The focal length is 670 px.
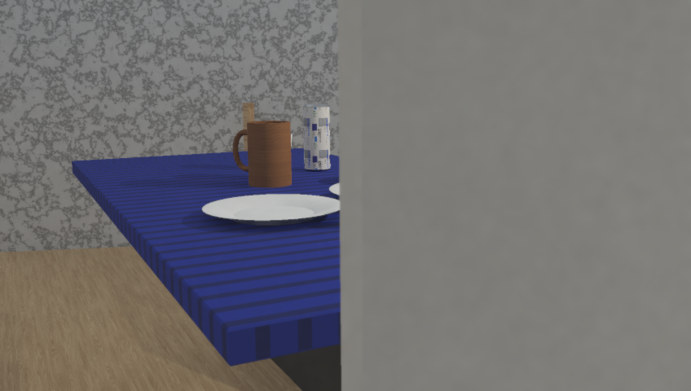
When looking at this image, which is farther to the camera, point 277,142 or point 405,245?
point 277,142

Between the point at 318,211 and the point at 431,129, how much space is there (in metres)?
0.634

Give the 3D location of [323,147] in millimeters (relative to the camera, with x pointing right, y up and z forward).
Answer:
(-45, 95, 1339)

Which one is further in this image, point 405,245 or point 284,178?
point 284,178

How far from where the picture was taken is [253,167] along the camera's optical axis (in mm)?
1153

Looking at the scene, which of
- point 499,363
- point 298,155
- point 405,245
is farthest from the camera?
point 298,155

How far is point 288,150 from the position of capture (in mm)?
1161

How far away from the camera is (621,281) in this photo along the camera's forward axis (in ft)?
1.120

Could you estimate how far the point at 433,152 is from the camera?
10.93 inches

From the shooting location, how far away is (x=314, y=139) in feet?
4.373

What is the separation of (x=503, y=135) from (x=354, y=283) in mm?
92

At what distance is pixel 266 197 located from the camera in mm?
980

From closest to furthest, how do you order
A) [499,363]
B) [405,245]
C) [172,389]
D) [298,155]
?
[405,245], [499,363], [298,155], [172,389]

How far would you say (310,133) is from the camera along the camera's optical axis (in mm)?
1333

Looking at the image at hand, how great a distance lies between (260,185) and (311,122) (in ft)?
0.760

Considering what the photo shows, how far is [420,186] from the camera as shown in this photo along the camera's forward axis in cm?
27.7

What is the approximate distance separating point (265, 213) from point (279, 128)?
0.274 m

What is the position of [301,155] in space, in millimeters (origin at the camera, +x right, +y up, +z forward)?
(-110, 100, 1655)

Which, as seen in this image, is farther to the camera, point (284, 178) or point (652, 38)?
point (284, 178)

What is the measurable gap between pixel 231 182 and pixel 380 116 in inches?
38.26

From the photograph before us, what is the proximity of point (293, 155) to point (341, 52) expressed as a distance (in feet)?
4.568

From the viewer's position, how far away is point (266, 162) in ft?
3.749

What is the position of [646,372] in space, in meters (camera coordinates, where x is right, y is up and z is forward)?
(0.162, -0.096, 0.361)
